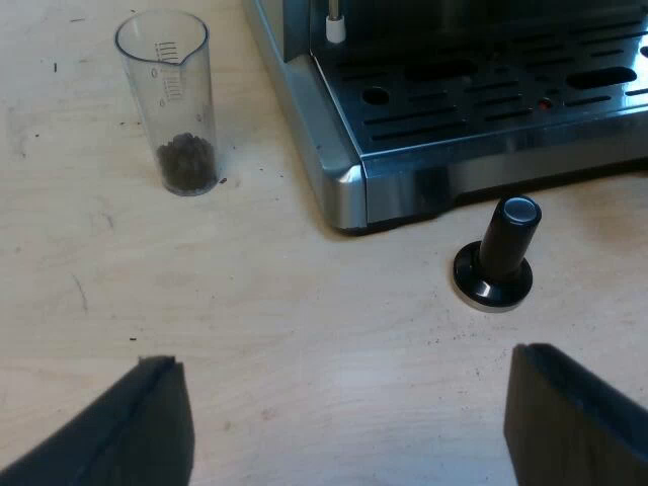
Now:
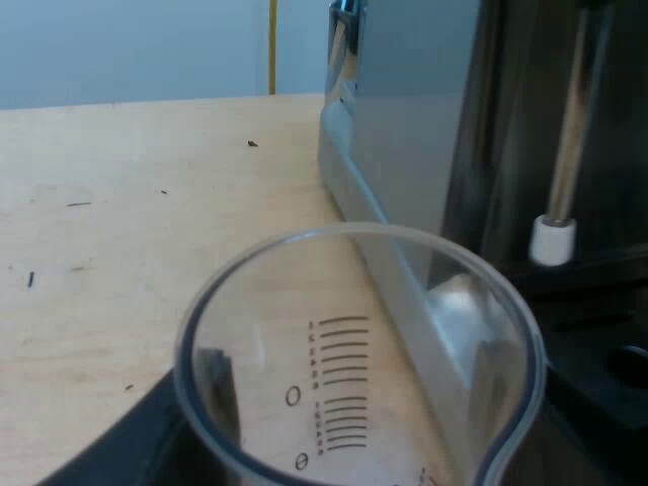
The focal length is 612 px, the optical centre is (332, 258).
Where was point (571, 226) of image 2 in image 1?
[342, 19]
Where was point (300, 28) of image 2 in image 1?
out of view
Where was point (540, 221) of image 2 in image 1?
[327, 18]
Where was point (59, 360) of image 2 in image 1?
[81, 111]
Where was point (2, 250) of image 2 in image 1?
[34, 51]
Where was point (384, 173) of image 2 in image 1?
out of view
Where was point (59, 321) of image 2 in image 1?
[77, 91]
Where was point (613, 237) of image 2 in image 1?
[389, 30]
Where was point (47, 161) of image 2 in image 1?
out of view
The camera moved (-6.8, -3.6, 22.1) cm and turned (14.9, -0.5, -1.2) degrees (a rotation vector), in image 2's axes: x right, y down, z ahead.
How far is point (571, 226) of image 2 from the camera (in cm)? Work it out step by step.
Same point in image 1: (342, 19)
Lens distortion: small
With the camera's turn undone = (342, 19) rotated by (-14.9, 0.5, 1.2) degrees = (350, 189)
Parallax in x = 350 - 571 = -221 px
Pixels from centre = 350 - 332 = 18 px
Depth = (focal length * move right - pixels from centre * move ahead) / parallax = (612 * (-6.8) - 18 * 22.1) / (-221) = (-4161.6 - 397.8) / (-221) = -4559.4 / (-221) = 20.6 cm
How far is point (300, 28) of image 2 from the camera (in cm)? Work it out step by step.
Same point in image 1: out of view, so can't triangulate
Depth: about 87.1 cm
